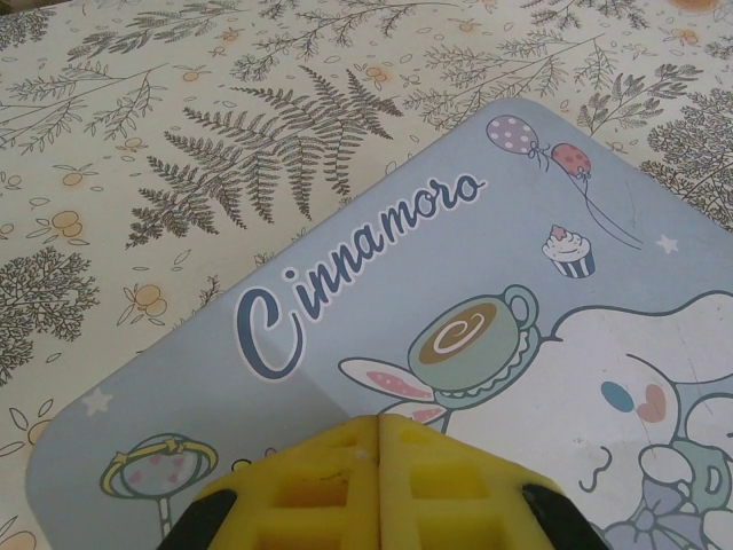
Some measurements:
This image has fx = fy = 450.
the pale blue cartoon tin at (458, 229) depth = 13 cm
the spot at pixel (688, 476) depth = 10 cm
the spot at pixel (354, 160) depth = 23 cm
